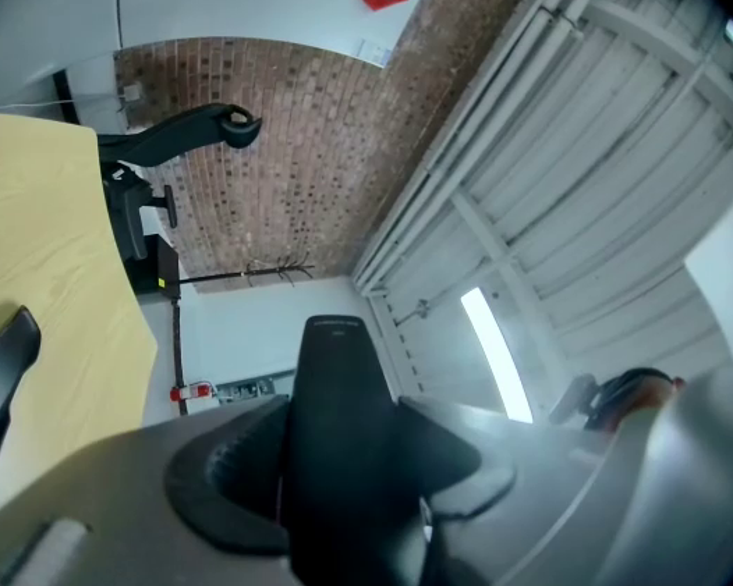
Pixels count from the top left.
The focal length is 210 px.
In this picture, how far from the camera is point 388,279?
2955 millimetres.
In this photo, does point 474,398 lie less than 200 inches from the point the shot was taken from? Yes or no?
Yes.
